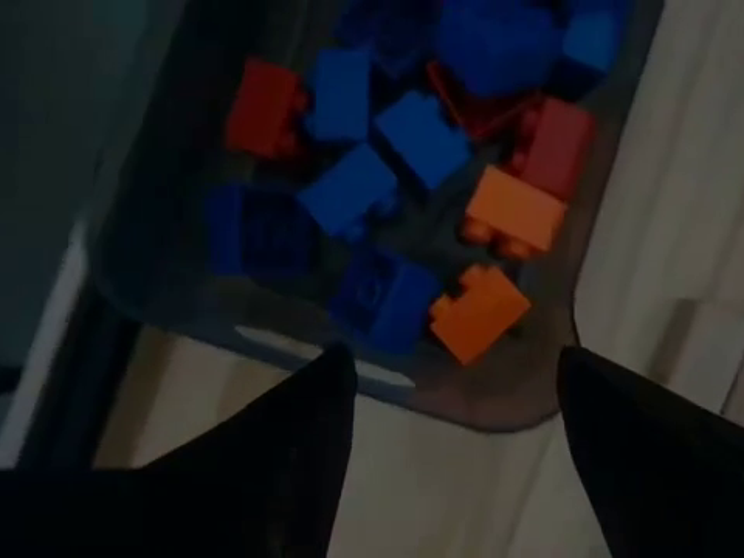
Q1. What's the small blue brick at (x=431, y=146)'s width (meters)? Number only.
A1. 0.019

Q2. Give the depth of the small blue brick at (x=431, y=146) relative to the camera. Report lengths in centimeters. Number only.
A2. 17.2

